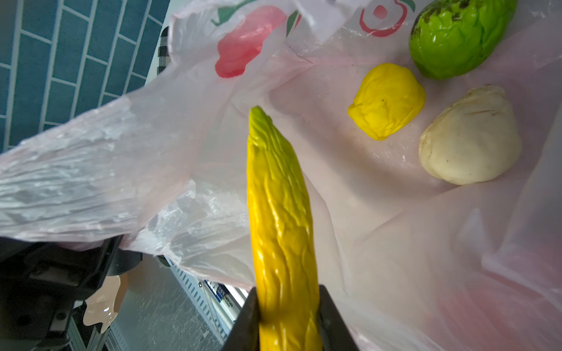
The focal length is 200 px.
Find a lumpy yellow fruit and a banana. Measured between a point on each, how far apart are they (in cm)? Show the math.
Lumpy yellow fruit: at (387, 100), depth ≈ 17.8 cm
Banana: at (277, 198), depth ≈ 7.4 cm
Difference in the image plane ≈ 12.1 cm
Depth difference = 17.8 - 7.4 = 10.4 cm
Straight-line distance = √(difference in the image plane² + depth difference²) = √(12.1² + 10.4²) = 16.0 cm
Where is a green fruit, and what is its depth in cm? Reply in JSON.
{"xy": [455, 36], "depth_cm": 14.2}
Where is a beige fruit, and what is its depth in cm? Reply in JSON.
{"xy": [471, 136], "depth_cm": 15.9}
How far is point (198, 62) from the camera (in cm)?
9.6
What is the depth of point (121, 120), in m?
0.08
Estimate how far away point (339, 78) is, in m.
0.27
